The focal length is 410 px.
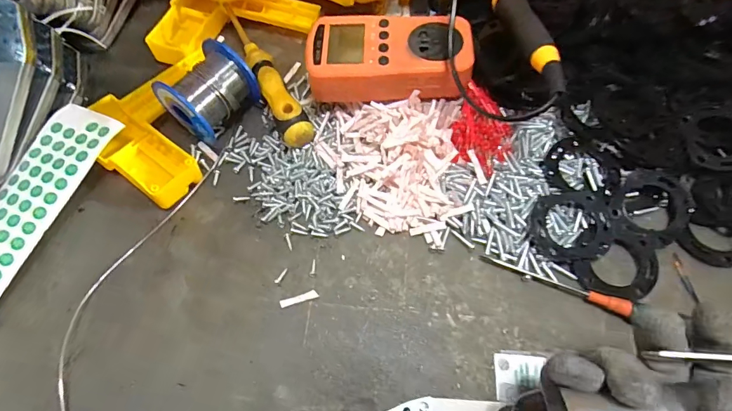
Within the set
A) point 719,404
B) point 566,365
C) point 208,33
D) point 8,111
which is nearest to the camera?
point 719,404

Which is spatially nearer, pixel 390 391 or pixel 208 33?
pixel 390 391

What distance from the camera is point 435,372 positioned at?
272 millimetres

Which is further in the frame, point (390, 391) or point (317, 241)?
point (317, 241)

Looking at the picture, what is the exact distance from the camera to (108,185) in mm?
343

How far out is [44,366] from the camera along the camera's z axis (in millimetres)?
281

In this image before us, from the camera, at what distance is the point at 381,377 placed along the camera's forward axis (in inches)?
10.70

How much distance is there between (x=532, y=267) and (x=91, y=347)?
1.057ft

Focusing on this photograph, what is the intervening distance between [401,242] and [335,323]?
78mm

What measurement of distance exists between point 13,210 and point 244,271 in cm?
18.2

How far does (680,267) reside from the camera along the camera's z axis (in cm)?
29.3

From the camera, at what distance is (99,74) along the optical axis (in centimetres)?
40.3

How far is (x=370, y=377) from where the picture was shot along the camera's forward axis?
10.71 inches

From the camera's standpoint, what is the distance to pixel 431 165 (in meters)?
0.322

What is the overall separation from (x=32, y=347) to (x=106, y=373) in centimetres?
6.0

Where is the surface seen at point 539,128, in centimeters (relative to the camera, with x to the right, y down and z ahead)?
(14.5, -6.4, 34.2)

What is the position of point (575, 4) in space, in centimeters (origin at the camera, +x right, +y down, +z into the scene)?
(18.1, -17.4, 35.4)

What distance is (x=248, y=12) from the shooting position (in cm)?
41.2

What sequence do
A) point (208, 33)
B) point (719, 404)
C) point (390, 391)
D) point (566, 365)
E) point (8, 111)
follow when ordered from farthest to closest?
1. point (208, 33)
2. point (8, 111)
3. point (390, 391)
4. point (566, 365)
5. point (719, 404)

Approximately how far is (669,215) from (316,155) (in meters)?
0.276

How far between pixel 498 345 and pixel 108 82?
433 millimetres

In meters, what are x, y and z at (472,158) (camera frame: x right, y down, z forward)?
(0.084, -0.037, 0.321)

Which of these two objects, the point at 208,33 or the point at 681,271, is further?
the point at 208,33
